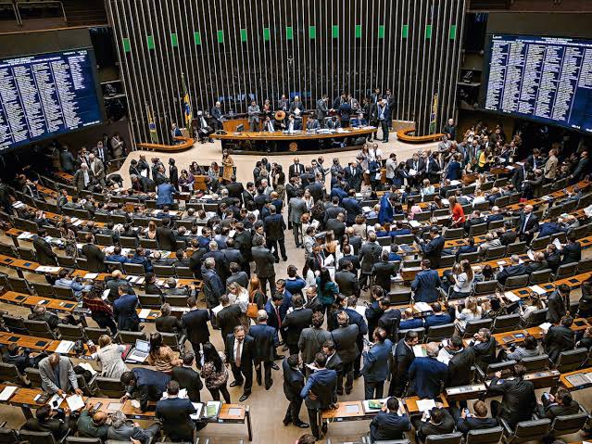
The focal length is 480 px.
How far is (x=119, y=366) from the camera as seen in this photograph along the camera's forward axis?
21.3 feet

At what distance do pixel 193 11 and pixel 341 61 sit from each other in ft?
19.9

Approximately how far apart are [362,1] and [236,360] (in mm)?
16358

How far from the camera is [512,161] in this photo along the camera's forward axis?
13.7 meters

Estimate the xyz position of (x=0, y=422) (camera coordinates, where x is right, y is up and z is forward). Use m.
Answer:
(-4.23, -2.86, 6.93)

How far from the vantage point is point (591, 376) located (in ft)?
21.0

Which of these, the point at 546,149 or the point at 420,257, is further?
the point at 546,149

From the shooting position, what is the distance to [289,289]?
7270 millimetres

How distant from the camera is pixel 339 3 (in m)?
18.8

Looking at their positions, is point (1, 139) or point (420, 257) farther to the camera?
point (1, 139)

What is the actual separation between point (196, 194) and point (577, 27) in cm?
1088

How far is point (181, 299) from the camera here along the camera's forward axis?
320 inches

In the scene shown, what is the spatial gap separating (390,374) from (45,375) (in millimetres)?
4671

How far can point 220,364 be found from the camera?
21.1 ft

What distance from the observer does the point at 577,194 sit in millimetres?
11133

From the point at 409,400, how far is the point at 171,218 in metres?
6.78

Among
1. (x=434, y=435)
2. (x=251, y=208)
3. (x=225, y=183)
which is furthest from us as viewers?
(x=225, y=183)

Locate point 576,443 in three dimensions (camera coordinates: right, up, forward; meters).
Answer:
(3.29, -2.59, 5.67)

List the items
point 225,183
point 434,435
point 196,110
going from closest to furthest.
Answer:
point 434,435 → point 225,183 → point 196,110

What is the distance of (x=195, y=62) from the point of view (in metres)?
19.0

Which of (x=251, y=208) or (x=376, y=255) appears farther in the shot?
(x=251, y=208)

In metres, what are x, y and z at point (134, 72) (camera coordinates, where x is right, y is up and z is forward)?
(-5.93, 5.49, 17.83)

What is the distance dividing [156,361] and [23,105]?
1070 centimetres
